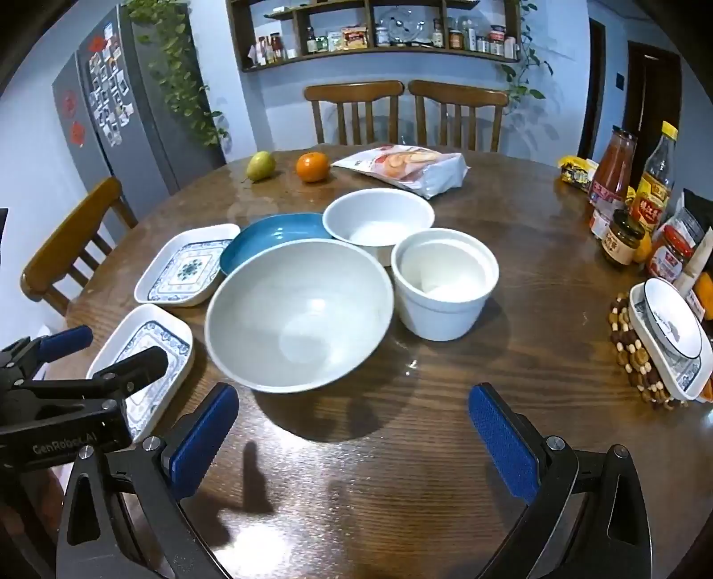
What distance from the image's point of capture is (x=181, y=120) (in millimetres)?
903

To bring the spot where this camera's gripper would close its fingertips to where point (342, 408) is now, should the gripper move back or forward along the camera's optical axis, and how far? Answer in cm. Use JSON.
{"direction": "forward", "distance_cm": 6.3}

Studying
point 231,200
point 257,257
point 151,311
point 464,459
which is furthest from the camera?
point 231,200

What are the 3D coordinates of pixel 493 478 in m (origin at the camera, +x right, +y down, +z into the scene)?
(0.095, 0.118, 0.143)

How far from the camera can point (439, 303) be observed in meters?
0.173

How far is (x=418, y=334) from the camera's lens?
0.218 m

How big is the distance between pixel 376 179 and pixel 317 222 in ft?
0.579

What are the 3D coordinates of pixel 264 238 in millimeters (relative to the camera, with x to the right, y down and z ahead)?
(-115, -86, 333)

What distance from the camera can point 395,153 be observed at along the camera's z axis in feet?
1.276

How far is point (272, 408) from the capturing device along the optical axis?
0.642ft

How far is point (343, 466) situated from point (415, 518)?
62 millimetres

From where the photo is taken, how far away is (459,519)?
0.129m

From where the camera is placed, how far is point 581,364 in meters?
0.184

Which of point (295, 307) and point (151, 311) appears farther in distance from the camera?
point (151, 311)

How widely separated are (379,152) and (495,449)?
529 mm

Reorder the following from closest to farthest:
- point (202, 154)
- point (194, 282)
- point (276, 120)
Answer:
point (194, 282) < point (202, 154) < point (276, 120)

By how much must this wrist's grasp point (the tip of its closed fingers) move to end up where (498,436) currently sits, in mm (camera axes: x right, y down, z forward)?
(50, 10, -50)

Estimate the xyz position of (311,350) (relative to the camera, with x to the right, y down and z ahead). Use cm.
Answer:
(-3.4, 3.7, 22.0)

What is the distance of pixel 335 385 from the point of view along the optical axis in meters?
0.205

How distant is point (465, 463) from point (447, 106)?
1.269m

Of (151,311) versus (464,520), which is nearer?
(464,520)

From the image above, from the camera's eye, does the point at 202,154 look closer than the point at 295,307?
No

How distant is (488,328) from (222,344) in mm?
219

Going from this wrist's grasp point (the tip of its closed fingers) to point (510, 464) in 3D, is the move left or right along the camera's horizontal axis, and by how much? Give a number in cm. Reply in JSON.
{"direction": "right", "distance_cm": 5.0}

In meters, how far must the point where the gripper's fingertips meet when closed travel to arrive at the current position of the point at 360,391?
0.076

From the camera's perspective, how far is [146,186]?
0.969 meters

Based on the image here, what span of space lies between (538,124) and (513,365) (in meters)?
1.431
